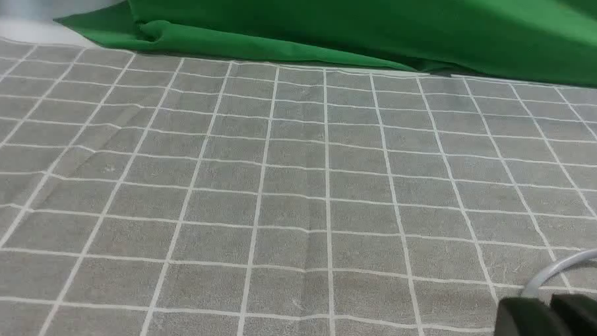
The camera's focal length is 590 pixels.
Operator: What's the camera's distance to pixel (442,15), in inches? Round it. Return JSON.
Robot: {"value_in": 23}
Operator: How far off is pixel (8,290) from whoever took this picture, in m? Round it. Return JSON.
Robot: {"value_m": 0.35}
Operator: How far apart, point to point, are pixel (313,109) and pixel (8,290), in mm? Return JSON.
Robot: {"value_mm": 302}
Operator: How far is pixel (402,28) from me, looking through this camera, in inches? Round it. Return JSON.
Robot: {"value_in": 24}
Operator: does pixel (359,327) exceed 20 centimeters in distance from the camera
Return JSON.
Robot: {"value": true}
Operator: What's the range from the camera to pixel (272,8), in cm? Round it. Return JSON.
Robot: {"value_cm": 62}
